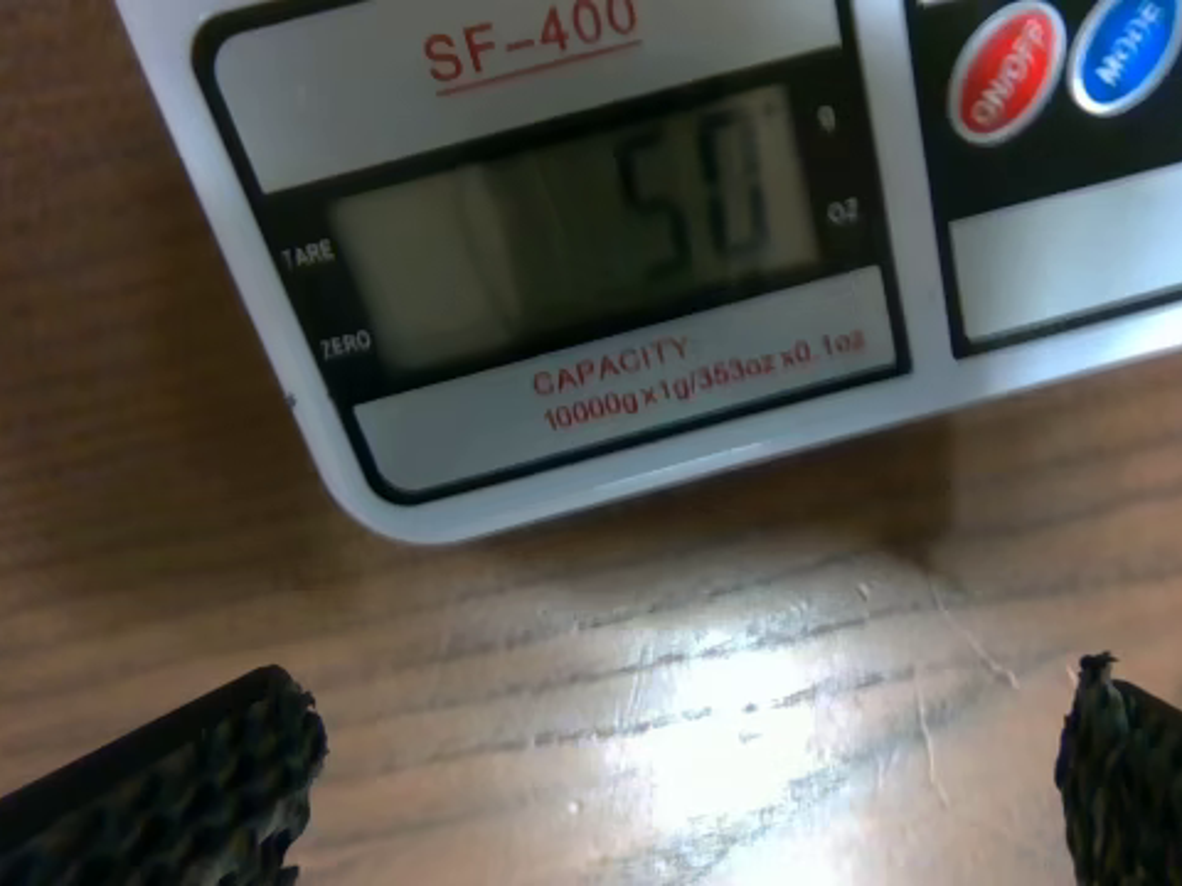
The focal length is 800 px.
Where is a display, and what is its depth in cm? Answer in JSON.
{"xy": [589, 232], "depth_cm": 9.1}
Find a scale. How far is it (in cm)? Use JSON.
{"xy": [651, 242], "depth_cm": 9.2}
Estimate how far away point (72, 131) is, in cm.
10.1
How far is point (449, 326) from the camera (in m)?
0.093
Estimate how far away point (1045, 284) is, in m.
0.099
